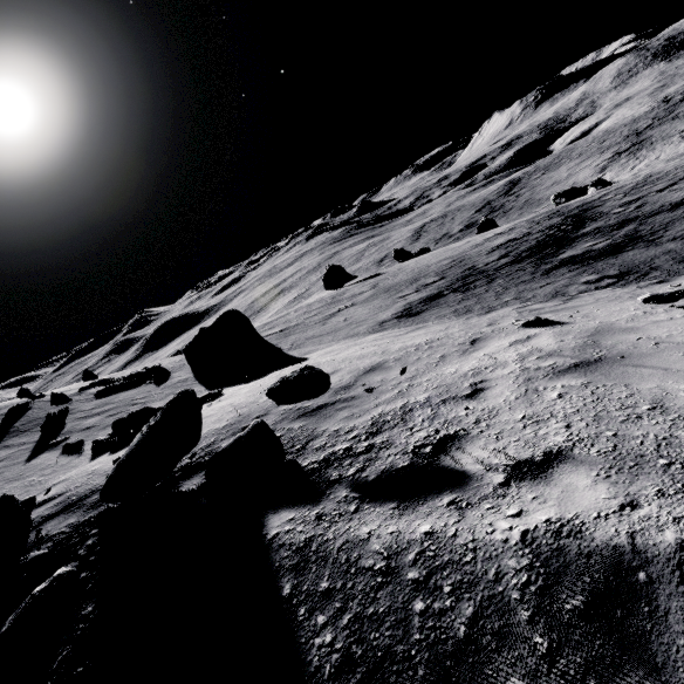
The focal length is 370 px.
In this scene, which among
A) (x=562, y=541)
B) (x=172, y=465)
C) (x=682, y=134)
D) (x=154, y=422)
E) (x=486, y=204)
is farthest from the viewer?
(x=486, y=204)

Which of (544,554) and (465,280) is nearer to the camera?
(544,554)

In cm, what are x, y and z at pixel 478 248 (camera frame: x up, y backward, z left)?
(527, -2142, -775)

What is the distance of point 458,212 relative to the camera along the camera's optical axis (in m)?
75.0

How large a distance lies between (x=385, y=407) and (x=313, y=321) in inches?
558

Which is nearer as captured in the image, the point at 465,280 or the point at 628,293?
the point at 628,293

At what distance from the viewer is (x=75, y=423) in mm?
12386

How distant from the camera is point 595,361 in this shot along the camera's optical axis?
5078mm

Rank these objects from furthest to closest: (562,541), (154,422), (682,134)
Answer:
1. (682,134)
2. (154,422)
3. (562,541)

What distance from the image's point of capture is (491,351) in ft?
22.6

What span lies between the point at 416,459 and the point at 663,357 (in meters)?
3.44

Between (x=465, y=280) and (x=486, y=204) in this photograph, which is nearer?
(x=465, y=280)

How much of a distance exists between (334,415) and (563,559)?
14.1ft

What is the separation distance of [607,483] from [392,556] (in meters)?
1.68

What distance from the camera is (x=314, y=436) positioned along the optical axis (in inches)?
225

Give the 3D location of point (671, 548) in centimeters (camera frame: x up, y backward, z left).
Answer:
(-117, -215, -187)

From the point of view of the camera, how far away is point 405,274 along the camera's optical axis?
73.7 ft

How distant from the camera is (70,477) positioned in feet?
25.9

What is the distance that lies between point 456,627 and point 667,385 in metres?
3.46

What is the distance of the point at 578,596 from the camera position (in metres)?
2.18

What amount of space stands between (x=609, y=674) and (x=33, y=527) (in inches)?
297

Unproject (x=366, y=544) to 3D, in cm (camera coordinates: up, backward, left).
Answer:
(-164, -304, -20)

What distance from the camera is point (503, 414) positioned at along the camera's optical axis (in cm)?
437
